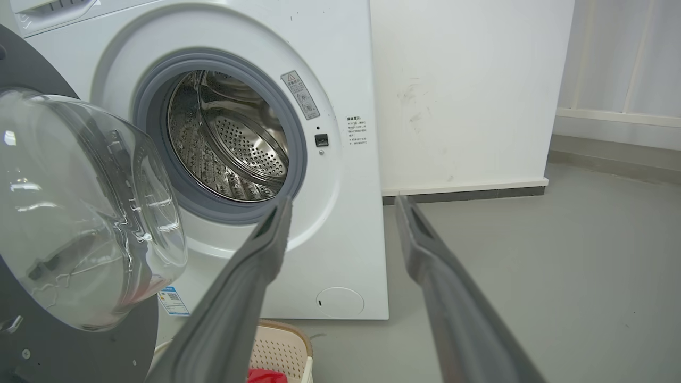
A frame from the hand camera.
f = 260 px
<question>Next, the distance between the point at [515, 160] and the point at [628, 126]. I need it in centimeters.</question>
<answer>Just about 86.3 centimeters.</answer>
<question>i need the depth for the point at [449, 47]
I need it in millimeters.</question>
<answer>About 871 millimeters.</answer>
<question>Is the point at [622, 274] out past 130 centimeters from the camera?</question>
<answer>no</answer>
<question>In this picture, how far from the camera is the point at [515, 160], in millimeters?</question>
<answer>About 1011 millimeters.</answer>
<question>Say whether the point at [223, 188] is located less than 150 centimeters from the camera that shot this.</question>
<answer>yes</answer>
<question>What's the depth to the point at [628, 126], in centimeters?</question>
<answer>126.3 centimeters, roughly.</answer>
